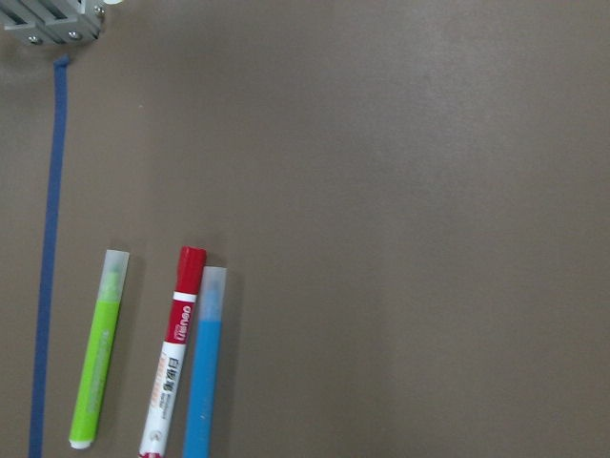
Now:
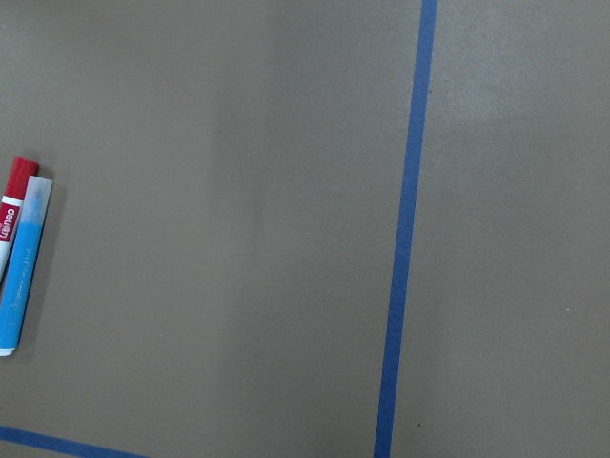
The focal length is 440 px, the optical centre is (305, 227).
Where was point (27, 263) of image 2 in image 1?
[212, 367]
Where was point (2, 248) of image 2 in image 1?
[180, 352]
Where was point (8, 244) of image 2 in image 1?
[185, 347]
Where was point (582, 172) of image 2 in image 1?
out of view
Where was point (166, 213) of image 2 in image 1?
[366, 291]
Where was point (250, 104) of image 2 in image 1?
[443, 164]
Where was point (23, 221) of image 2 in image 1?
[203, 319]
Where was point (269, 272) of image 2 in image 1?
[500, 346]
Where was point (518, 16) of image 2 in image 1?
out of view
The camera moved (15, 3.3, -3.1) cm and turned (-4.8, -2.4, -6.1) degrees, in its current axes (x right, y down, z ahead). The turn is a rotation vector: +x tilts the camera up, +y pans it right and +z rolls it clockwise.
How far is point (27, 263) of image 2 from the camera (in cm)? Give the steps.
Match in image 1: (212, 367)
Lens distortion: small
Without the rotation = (212, 367) rotated by (4.8, 2.4, 6.1) degrees = (221, 317)
Disparity in x = 221 - 27 = 194 px
Pixels from centre = 221 - 305 = -84 px
Depth = (focal length × move right - pixels from centre × move ahead) / disparity = (440 × 15 - (-84) × (-3.1)) / 194 = (6600 - 260.4) / 194 = 6339.6 / 194 = 32.7 cm
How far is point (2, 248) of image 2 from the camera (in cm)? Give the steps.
Match in image 1: (180, 352)
Lens distortion: small
Without the rotation = (180, 352) rotated by (4.8, 2.4, 6.1) degrees = (192, 299)
Disparity in x = 192 - 2 = 190 px
Pixels from centre = 192 - 305 = -113 px
Depth = (focal length × move right - pixels from centre × move ahead) / disparity = (440 × 15 - (-113) × (-3.1)) / 190 = (6600 - 350.3) / 190 = 6249.7 / 190 = 32.9 cm
